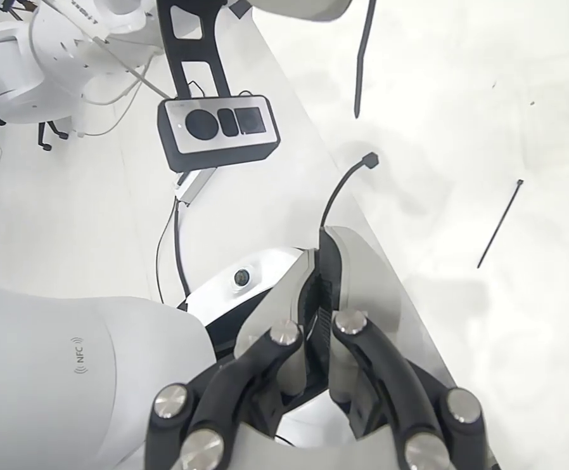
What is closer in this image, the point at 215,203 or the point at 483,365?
the point at 483,365

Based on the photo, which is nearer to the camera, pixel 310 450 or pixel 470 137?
pixel 310 450

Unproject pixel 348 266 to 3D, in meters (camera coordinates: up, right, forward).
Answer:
(-0.011, 0.024, 0.107)

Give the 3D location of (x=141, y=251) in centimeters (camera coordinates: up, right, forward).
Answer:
(-8.9, -75.8, 170.5)

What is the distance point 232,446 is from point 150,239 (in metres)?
1.765

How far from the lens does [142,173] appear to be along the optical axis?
6.050ft

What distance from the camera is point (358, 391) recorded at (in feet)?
0.273

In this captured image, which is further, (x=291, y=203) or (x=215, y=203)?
(x=215, y=203)

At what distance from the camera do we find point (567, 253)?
25.0 cm

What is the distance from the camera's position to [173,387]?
0.077m

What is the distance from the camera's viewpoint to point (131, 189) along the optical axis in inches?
73.72

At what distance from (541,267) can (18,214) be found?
3610mm

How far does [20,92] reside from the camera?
394mm

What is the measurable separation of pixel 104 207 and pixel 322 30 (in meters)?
1.938

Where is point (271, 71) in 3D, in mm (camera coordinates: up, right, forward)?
(780, -44, 1479)

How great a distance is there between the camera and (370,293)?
0.326 ft

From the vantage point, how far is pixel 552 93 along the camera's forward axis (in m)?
0.281

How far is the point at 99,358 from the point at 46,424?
72 mm

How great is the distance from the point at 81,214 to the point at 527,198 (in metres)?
2.468

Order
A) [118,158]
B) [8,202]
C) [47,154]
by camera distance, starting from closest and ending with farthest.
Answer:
[118,158] → [47,154] → [8,202]

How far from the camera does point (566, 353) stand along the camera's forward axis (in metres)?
0.236

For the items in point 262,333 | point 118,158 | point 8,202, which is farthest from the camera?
point 8,202

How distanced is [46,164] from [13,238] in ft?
2.447
